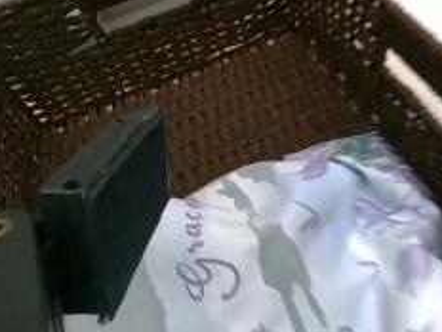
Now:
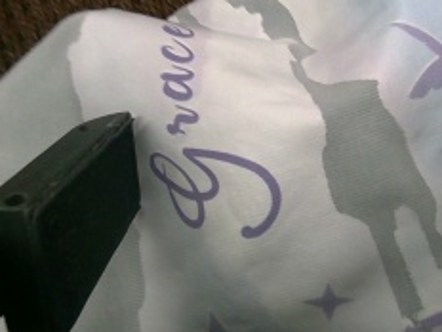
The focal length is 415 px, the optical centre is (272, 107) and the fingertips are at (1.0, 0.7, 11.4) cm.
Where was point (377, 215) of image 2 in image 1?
[284, 287]
